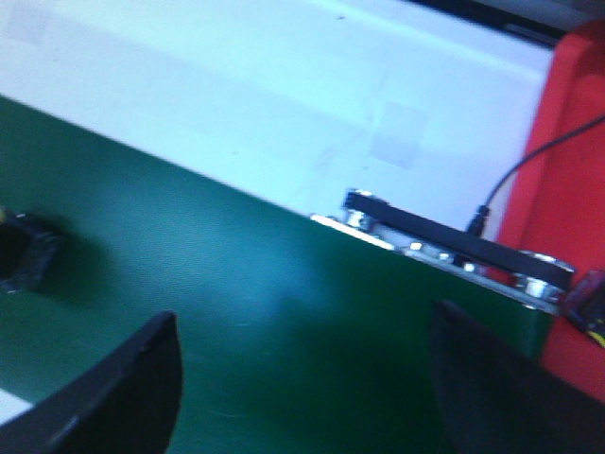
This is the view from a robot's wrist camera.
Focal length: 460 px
[INFO] nearer the camera, the point at (417, 66) or the point at (55, 177): The point at (55, 177)
[INFO] 3D dist the point at (507, 92) to the point at (573, 433): 11.5 inches
[INFO] distance camera to the point at (202, 188): 9.7 inches
[INFO] Euclidean the point at (417, 66)–the point at (181, 254): 7.9 inches
[INFO] camera depth of the point at (181, 254): 9.6 inches
[INFO] the point at (507, 92) camera distance: 12.2 inches
[INFO] range to the point at (56, 396): 3.1 inches
